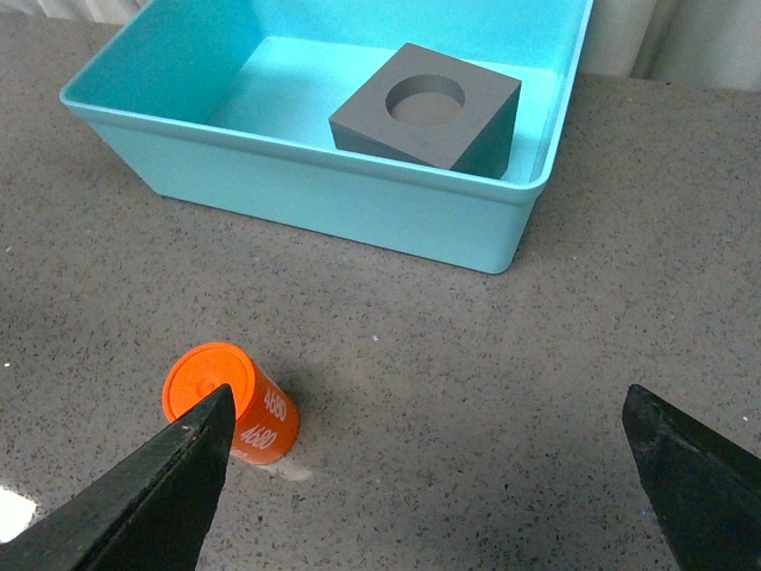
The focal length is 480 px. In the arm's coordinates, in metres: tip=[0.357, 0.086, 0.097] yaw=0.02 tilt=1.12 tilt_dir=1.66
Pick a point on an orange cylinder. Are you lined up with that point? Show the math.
Orange cylinder: pixel (265, 411)
Where the gripper would land if lowered straight down: (438, 522)
Offset right in the picture ≈ -0.080 m
Offset up in the picture ≈ 0.042 m
Picture right, in the arm's axes = (cos(yaw), sin(yaw)) = (cos(0.02), sin(0.02)) = (1.000, 0.020)
Picture up, in the arm's axes = (-sin(yaw), cos(yaw)) = (-0.020, 1.000)
Move = offset right × picture right + offset up × picture up = -0.080 × (1.000, 0.020) + 0.042 × (-0.020, 1.000) = (-0.081, 0.040) m
New position = tip + move = (0.357, 0.086) + (-0.081, 0.040) = (0.276, 0.126) m
Length of the move = √((-0.081)² + 0.040²) = 0.090 m
Lined up (within 0.02 m)? 0.090 ≥ 0.02, so no
